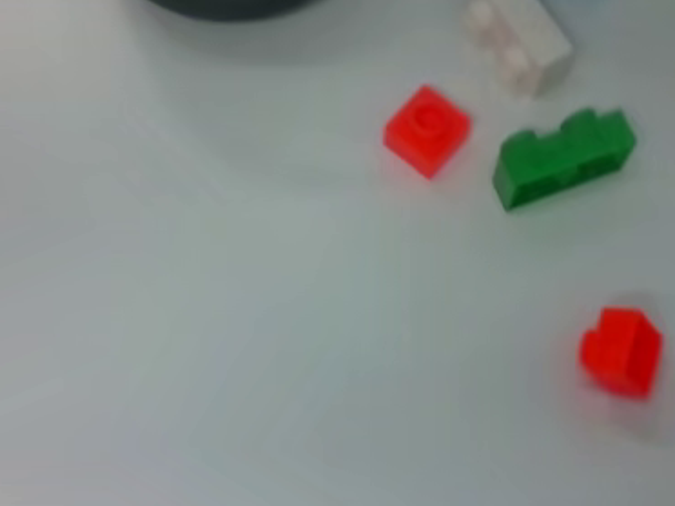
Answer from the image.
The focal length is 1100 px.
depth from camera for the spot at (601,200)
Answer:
11.0 in
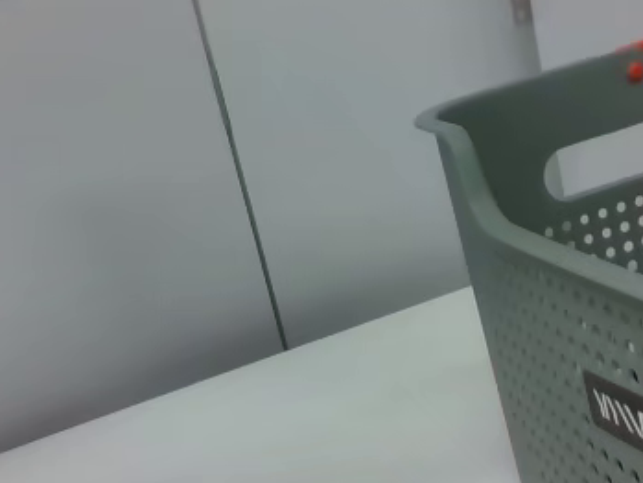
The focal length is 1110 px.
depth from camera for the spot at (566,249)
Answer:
15.6 in
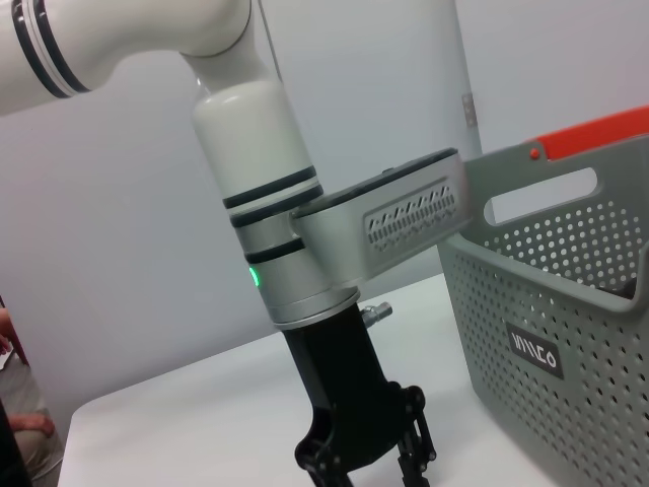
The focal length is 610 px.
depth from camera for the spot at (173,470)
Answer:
22.6 in
